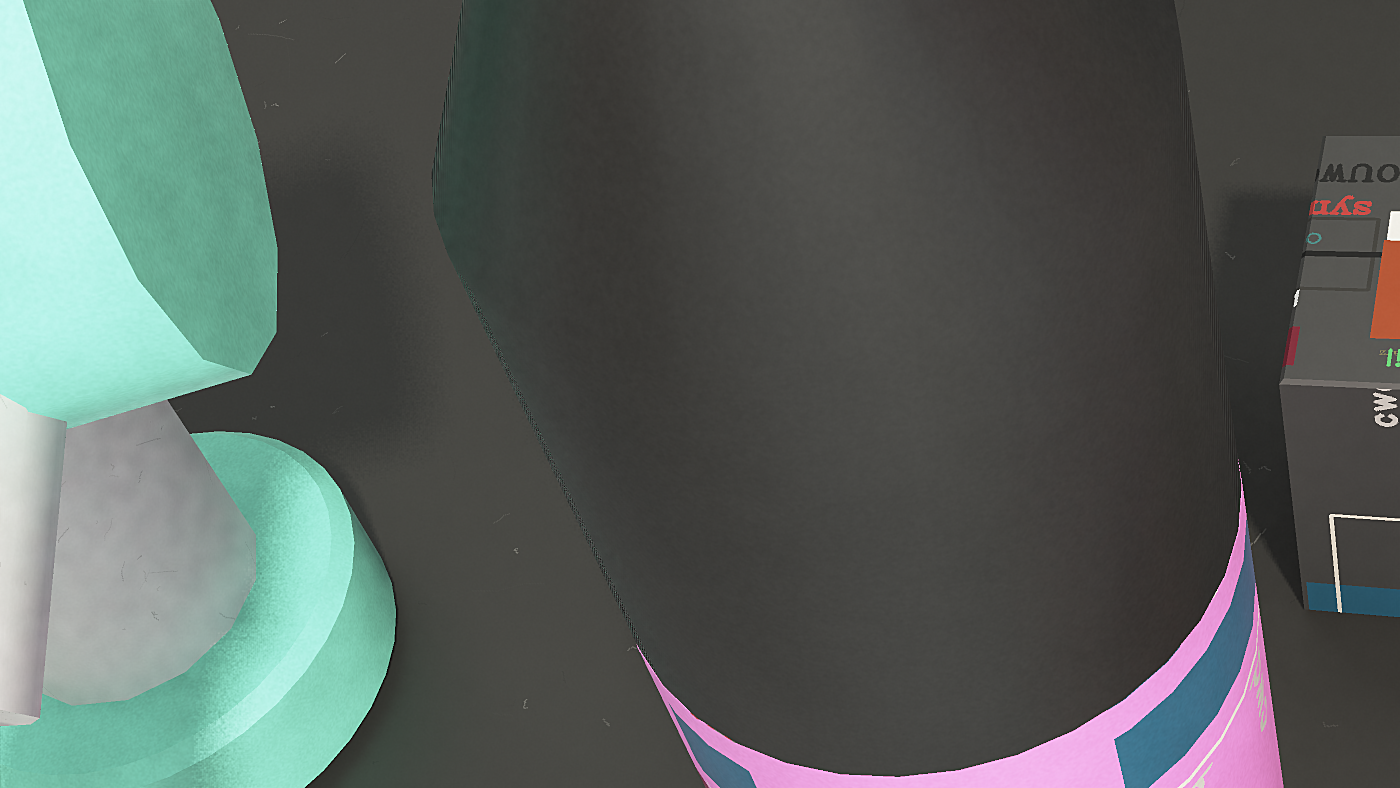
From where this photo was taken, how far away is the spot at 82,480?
About 44.7 cm
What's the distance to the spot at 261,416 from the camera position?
About 59.1 cm
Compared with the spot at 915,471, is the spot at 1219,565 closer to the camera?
No
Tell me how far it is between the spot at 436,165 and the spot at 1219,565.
About 11.3 cm
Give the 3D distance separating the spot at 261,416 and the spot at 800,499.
About 37.7 cm
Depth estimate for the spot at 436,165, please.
About 25.4 cm
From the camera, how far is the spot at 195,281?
About 27.4 cm
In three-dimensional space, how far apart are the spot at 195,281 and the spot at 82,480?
About 18.7 cm
